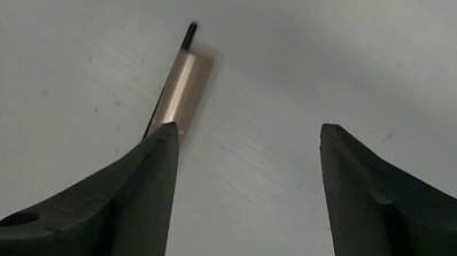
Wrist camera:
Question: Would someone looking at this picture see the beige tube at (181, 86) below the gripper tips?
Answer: No.

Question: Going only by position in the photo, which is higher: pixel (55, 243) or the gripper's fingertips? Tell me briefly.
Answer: In the photo, the gripper's fingertips appear higher than pixel (55, 243).

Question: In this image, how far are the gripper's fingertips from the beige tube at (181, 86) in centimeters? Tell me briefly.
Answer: Close to 12.4 centimeters.

